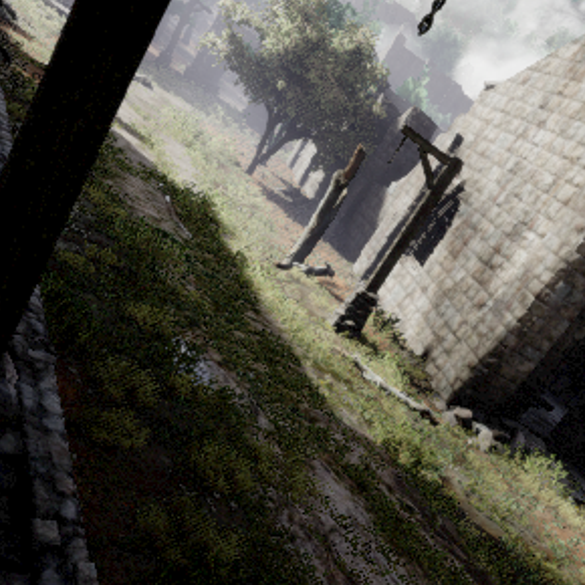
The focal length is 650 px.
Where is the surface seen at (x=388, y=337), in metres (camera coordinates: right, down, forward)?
(2.75, 1.32, 18.17)

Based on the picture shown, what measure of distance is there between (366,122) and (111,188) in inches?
617

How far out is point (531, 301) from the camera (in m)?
14.3

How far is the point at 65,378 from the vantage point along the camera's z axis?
25.8ft

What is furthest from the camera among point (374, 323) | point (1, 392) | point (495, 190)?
point (495, 190)

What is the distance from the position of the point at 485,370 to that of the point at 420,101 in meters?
36.7

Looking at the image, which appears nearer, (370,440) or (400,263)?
(370,440)

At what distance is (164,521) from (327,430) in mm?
4374

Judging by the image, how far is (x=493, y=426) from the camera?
14731 mm

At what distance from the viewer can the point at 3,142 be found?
423 inches

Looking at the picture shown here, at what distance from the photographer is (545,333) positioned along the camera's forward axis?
577 inches

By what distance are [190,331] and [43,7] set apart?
30.1 m

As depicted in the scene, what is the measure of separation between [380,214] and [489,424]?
12740 millimetres

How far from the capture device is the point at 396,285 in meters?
21.8

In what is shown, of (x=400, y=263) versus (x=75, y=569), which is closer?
(x=75, y=569)

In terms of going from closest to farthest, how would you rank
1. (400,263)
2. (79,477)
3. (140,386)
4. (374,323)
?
(79,477) < (140,386) < (374,323) < (400,263)

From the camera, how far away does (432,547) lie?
8.31m

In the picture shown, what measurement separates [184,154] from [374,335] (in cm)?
1149

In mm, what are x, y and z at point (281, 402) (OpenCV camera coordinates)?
(-145, 1753, 10181)

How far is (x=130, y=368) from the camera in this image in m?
8.62

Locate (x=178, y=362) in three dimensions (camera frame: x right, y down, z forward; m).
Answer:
(-1.56, 1.05, 9.57)

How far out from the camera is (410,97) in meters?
48.7

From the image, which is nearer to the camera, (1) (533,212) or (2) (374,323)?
(1) (533,212)
